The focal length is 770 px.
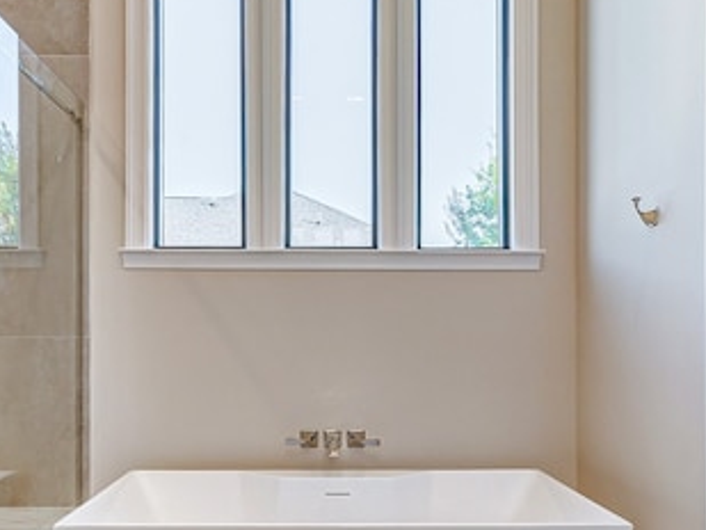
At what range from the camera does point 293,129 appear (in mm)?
3133

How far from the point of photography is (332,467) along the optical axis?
2911 mm

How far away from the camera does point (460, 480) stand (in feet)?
9.00

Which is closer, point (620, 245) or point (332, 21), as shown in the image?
point (620, 245)

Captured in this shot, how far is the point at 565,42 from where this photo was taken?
125 inches

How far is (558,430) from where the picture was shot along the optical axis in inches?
119

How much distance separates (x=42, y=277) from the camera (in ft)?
8.66

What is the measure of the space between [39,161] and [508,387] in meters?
1.94

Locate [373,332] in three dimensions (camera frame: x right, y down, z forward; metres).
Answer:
(0.08, 0.27, 3.01)

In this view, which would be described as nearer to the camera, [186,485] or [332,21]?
[186,485]

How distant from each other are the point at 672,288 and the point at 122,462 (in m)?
2.03

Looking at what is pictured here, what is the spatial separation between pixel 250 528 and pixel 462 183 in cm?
176

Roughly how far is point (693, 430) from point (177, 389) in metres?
1.80

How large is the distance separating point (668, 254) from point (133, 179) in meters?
1.92

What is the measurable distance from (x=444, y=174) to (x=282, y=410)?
1155 millimetres

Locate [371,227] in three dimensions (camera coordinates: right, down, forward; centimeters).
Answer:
(7, -14, 312)

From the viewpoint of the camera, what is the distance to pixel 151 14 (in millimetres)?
3077

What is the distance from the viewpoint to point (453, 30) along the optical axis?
10.6ft

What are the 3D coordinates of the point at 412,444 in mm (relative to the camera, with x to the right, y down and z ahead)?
(231, 709, 2972)

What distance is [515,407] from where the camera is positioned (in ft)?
9.93
